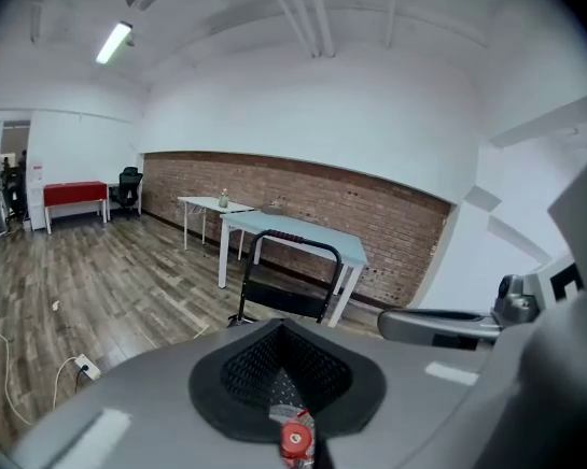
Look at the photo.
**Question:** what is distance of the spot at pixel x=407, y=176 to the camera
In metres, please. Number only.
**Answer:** 1.39

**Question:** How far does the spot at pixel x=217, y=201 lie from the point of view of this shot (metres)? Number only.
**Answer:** 1.93

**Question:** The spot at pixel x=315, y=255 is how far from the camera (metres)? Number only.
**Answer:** 1.93

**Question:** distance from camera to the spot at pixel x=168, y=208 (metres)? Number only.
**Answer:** 2.58

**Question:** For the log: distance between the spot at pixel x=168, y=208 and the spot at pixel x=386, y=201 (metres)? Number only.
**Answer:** 3.52

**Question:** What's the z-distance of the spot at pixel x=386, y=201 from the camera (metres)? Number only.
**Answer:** 1.59

